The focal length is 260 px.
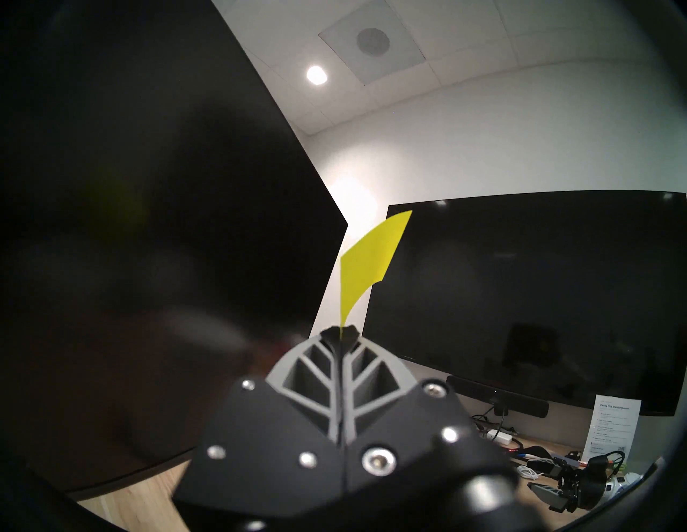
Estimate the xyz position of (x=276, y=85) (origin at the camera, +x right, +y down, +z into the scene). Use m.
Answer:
(-0.635, -1.750, 2.368)

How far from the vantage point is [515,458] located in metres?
0.771

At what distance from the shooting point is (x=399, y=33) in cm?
159.1

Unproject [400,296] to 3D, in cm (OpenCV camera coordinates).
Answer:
(35.4, 18.8, 154.2)

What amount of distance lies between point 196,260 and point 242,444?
0.537 feet

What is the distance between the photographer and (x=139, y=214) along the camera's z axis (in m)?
0.139

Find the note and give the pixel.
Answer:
(366, 261)

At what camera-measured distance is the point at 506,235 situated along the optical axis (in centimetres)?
122.8

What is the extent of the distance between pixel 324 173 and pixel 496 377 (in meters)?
2.299

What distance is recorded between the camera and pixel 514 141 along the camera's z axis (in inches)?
56.79

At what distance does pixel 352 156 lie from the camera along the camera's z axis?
2.421 metres

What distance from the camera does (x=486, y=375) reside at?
1133 millimetres

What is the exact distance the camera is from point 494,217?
128.9 centimetres

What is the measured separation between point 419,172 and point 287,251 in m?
1.808

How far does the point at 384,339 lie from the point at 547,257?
0.948m

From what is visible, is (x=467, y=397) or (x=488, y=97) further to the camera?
(x=488, y=97)

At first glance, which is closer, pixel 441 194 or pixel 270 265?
pixel 270 265

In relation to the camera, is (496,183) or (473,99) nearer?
(496,183)
